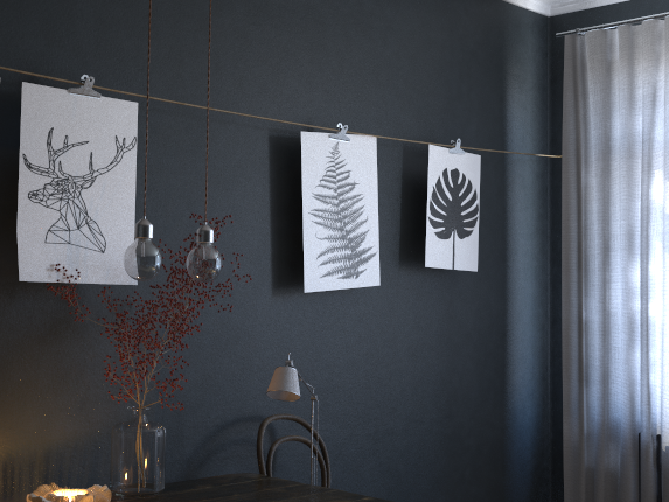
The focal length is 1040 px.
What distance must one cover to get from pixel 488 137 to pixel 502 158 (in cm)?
16

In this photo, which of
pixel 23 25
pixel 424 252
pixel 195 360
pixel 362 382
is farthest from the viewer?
pixel 424 252

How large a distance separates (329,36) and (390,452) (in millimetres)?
1876

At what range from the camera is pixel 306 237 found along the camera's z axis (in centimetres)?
423

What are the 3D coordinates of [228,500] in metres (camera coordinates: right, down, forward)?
(-0.35, 0.81, 3.38)

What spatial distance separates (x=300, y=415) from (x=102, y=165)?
4.65ft

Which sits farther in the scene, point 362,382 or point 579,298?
point 579,298

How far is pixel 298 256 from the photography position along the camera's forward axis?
432 centimetres

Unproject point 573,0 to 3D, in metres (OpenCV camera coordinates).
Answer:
(1.30, -1.36, 5.61)

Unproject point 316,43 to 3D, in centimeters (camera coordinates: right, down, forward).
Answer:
(-8, -89, 442)

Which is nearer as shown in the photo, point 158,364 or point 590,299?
point 158,364

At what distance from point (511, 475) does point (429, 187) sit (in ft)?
5.40

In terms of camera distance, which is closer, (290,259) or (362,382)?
(290,259)

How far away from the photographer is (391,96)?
4772 mm

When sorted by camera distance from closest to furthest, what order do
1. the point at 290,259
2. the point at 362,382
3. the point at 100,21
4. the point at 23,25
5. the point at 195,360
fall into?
1. the point at 23,25
2. the point at 100,21
3. the point at 195,360
4. the point at 290,259
5. the point at 362,382

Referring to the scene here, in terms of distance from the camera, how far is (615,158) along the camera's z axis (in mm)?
5283

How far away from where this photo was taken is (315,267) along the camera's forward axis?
426cm

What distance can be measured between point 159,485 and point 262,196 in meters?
1.29

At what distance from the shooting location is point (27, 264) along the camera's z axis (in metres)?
3.29

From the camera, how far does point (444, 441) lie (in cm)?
500

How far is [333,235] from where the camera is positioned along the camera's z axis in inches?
171

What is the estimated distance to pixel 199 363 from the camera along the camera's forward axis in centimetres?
393

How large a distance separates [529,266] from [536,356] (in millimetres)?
482
